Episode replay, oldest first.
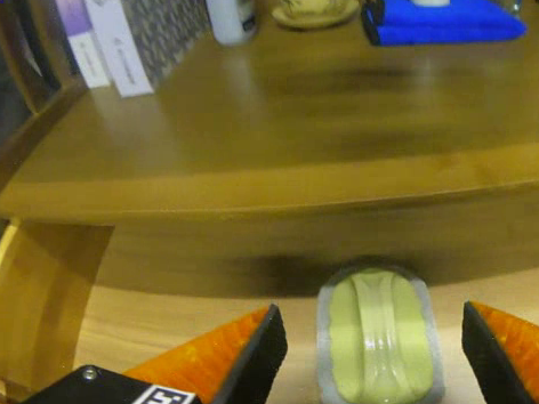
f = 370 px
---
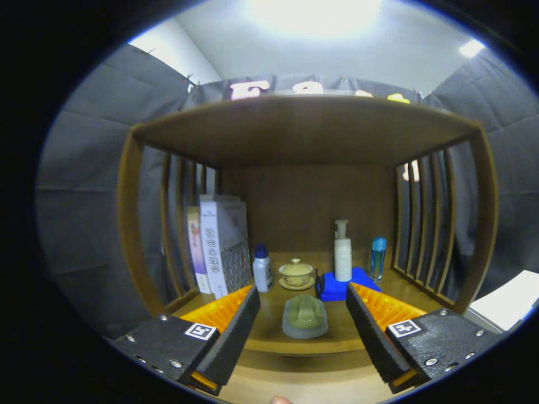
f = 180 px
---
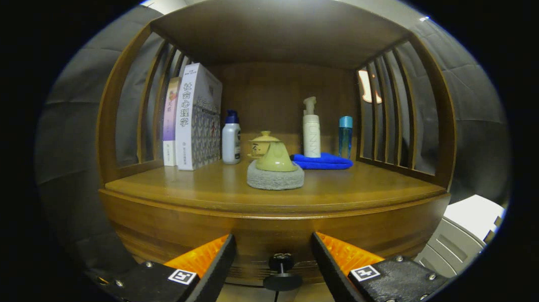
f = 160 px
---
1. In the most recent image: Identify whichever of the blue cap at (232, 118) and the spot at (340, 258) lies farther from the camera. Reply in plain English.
The blue cap at (232, 118) is farther.
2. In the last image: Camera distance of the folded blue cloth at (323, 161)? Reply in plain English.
Close to 31.9cm.
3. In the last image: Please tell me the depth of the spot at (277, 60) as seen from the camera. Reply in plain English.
It's roughly 44.5cm from the lens.
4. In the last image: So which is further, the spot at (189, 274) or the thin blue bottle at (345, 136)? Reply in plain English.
The thin blue bottle at (345, 136), it's more distant.
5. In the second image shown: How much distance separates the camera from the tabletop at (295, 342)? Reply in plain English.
Looks like 19.8cm.
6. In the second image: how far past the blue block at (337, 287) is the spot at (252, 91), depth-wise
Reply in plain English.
66.9cm, approximately.
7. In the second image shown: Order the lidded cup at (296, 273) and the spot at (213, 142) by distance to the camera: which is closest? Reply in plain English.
the spot at (213, 142)
